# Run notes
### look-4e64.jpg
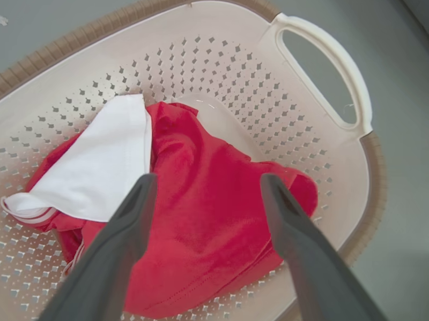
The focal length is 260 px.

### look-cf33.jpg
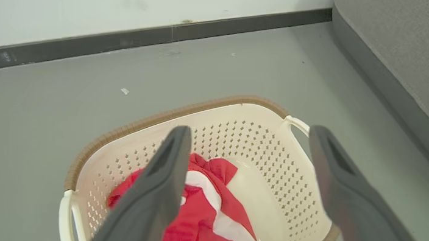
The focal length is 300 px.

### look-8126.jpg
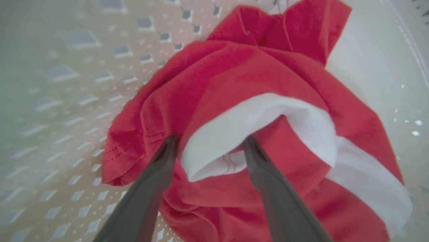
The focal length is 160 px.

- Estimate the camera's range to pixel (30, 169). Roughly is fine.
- 3 in from the camera.
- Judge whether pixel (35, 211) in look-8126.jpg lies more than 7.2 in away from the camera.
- no
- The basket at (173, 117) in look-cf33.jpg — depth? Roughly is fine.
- Roughly 15 in.
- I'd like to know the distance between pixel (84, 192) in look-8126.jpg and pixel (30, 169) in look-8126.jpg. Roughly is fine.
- It's about 2 in.
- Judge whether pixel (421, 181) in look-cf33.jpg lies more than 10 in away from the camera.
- yes
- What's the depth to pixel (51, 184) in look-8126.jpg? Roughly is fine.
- Pixel (51, 184) in look-8126.jpg sits about 4 in away.
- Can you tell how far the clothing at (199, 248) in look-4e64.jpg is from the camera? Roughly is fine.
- It's roughly 8 in from the lens.
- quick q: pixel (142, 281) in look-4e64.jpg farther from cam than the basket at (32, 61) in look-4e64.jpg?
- yes
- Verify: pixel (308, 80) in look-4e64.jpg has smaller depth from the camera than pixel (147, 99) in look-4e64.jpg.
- yes
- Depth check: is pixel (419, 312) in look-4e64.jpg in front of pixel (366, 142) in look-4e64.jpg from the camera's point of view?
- no
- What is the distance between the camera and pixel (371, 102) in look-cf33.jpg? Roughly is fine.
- 25 in, roughly.
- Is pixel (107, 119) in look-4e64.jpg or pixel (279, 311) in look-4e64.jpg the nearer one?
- The closer one is pixel (279, 311) in look-4e64.jpg.
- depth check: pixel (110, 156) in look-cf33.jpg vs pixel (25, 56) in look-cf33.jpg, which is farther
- Pixel (25, 56) in look-cf33.jpg lies farther out.
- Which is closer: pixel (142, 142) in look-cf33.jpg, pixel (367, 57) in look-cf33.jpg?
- Pixel (142, 142) in look-cf33.jpg is the nearer one.
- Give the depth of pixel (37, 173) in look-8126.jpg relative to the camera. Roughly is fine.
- Roughly 3 in.
